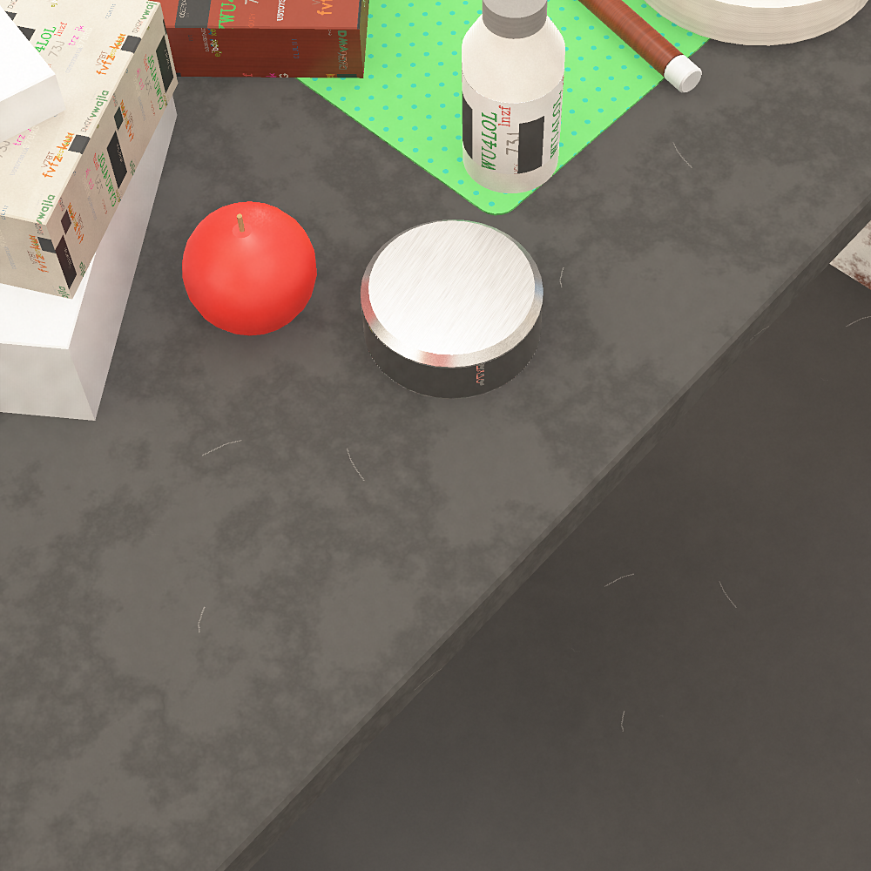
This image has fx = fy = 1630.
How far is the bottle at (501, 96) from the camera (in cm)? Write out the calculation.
Real size ≈ 4.8 cm
Edge pixels: (462, 96), (562, 96)
Apparent size = 562 − 462 = 100 px
Depth = focal length × real size / apparent size = 1630 × 4.8 / 100 = 78.2 cm
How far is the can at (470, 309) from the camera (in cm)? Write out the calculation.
Real size ≈ 8.3 cm
Edge pixels: (361, 309), (542, 309)
Apparent size = 542 − 361 = 181 px
Depth = focal length × real size / apparent size = 1630 × 8.3 / 181 = 74.7 cm
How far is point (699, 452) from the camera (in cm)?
160.2
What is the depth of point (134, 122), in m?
0.75
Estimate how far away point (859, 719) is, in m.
1.46
